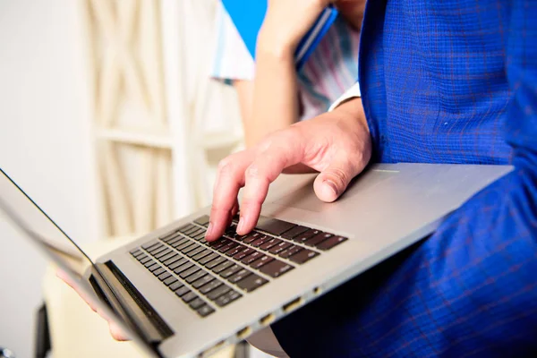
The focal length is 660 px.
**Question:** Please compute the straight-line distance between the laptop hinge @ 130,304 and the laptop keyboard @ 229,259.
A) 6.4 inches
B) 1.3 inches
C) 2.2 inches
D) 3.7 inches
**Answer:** D

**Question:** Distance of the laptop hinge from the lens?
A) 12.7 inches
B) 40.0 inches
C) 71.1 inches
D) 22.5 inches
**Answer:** D

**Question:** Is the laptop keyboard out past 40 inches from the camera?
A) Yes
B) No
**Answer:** B

